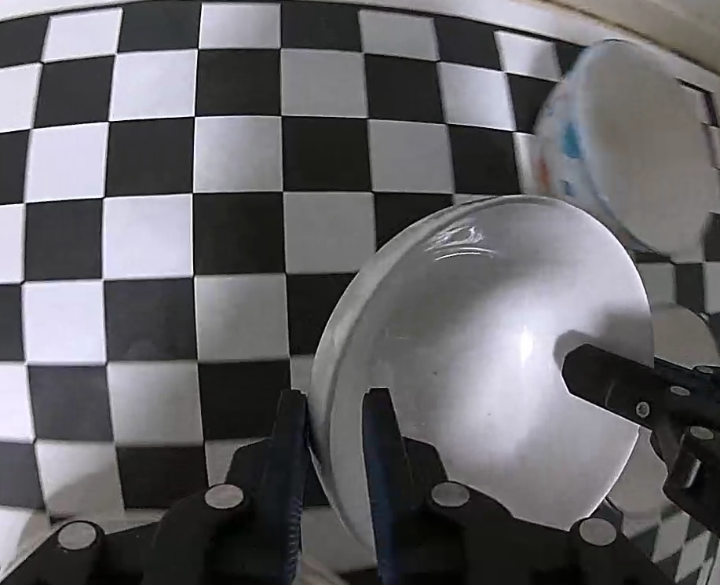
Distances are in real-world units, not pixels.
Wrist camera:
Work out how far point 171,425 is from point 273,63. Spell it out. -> Twenty centimetres
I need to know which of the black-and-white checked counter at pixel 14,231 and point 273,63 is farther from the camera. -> Point 273,63
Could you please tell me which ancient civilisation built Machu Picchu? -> Machu Picchu was built by the Inca civilisation.
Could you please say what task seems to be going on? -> A robot gripper seems to be grasping a white bowl by its rim.
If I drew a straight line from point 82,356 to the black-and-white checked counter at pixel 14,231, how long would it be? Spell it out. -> Seven centimetres
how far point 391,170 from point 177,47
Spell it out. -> Fourteen centimetres
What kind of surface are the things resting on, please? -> A flat checkered surface
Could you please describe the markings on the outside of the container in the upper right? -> Blue and reddish spots on white
